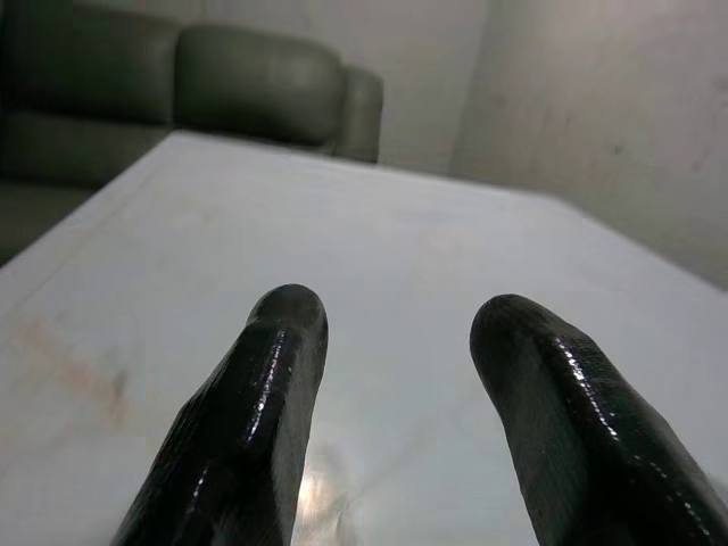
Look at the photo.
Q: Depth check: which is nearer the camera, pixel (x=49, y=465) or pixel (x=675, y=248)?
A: Pixel (x=49, y=465)
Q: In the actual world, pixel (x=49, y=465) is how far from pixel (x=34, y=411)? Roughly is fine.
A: Roughly 36 mm
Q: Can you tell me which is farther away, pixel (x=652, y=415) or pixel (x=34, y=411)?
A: Pixel (x=34, y=411)
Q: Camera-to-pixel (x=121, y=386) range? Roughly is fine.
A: Roughly 242 mm
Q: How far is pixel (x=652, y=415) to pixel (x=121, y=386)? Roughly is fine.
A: Roughly 250 mm
